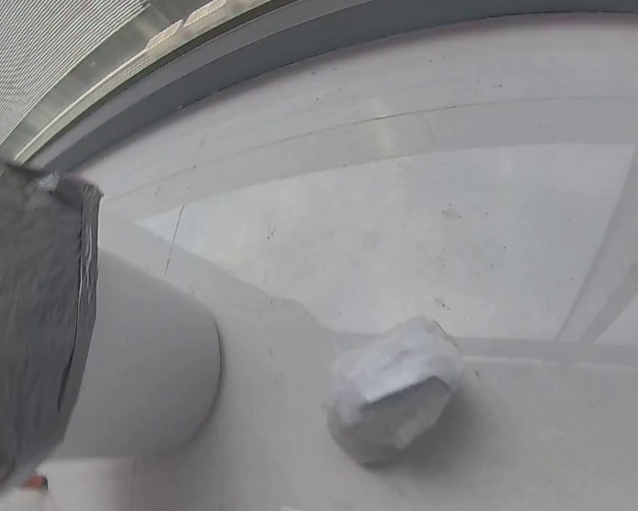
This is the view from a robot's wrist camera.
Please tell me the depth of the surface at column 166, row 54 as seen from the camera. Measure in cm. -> 59.9 centimeters.
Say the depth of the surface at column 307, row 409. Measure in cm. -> 29.2 centimeters.
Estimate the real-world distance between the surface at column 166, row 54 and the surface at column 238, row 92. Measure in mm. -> 186 millimeters.
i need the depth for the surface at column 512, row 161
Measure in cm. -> 30.0 centimeters.
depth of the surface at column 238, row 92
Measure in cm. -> 53.6 centimeters.
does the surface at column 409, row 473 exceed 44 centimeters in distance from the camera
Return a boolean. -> False
